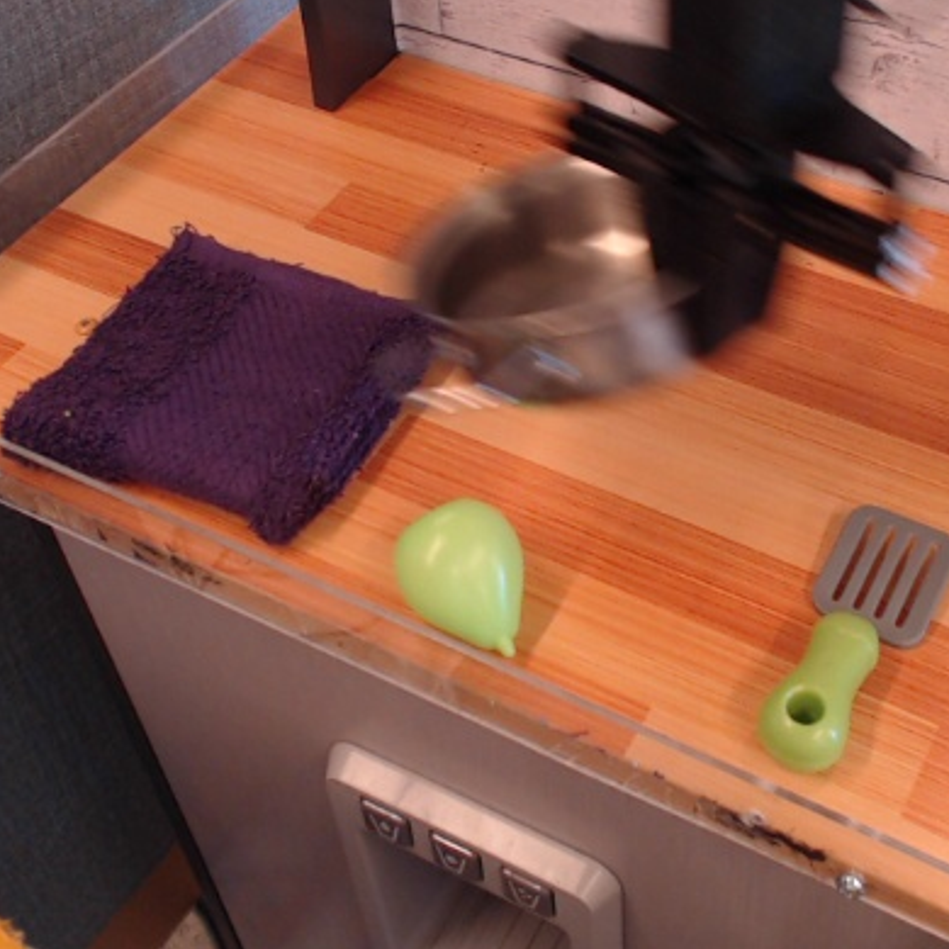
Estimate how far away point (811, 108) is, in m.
0.350
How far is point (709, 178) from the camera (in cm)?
36.2
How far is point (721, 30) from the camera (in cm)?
33.3
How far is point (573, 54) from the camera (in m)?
0.372
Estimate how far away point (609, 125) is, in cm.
37.9
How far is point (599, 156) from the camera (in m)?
0.383
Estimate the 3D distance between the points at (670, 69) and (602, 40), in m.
0.038
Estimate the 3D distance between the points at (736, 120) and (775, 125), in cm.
0.9
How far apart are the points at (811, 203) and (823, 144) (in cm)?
1.9
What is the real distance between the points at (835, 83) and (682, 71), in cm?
4.2
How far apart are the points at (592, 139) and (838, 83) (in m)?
0.064
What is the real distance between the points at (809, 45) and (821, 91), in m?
0.013
